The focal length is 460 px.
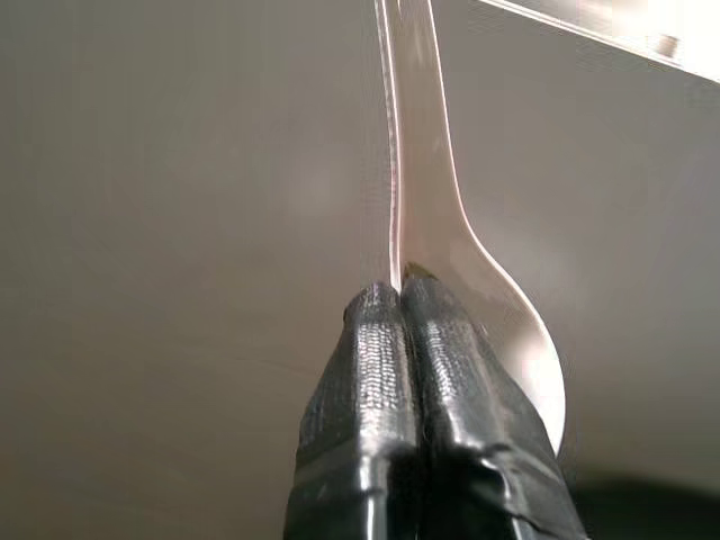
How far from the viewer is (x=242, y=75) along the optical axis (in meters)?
0.209

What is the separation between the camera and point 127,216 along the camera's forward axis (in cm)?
25.7

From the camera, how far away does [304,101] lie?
212 mm

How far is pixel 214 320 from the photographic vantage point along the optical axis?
0.298 meters

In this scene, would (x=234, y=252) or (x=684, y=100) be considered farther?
(x=234, y=252)

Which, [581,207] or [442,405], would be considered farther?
[581,207]

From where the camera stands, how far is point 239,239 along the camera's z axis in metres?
0.261

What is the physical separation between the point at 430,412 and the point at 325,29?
0.178 m

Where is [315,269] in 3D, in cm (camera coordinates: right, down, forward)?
(-2.6, 0.3, 26.9)

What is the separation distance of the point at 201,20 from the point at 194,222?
0.340ft

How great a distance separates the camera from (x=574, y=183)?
8.96 inches

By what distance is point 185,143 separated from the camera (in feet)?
0.755

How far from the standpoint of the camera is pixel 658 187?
0.226 meters

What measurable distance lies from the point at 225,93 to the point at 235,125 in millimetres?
15

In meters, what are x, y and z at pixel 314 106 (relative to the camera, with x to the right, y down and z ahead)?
(-0.021, -0.073, 0.213)

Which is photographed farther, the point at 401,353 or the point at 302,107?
the point at 302,107

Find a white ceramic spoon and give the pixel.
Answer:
[451, 226]

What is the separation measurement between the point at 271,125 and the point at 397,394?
187 mm
